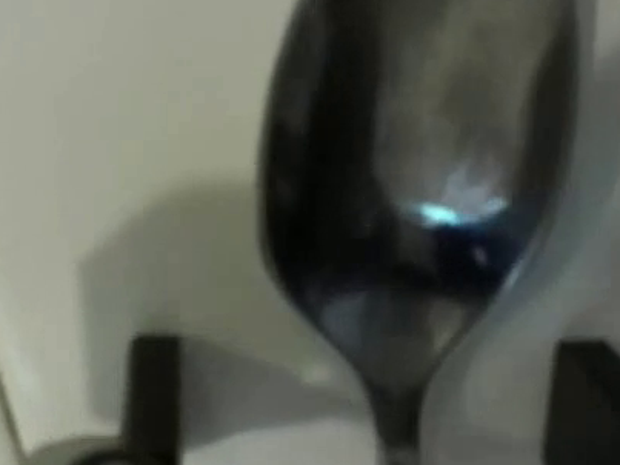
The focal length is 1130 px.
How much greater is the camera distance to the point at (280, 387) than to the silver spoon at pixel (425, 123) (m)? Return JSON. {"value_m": 0.038}
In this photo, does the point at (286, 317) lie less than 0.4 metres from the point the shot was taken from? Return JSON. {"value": true}
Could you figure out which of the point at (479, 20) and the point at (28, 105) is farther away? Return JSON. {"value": "point at (28, 105)"}
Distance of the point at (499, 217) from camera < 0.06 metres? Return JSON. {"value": false}
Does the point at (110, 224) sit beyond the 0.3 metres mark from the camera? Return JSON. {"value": false}
